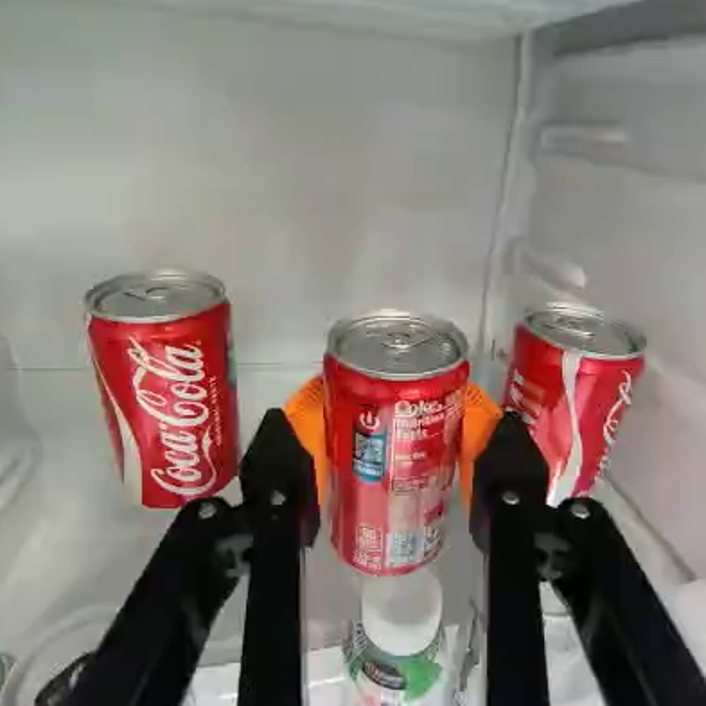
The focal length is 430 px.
The longest side of the large can @ (414, 403) is approximately 10 cm.
The physical width of the large can @ (414, 403) comes out to 5 cm.
Seen from the camera, the large can @ (414, 403) lies at a depth of 14 cm.
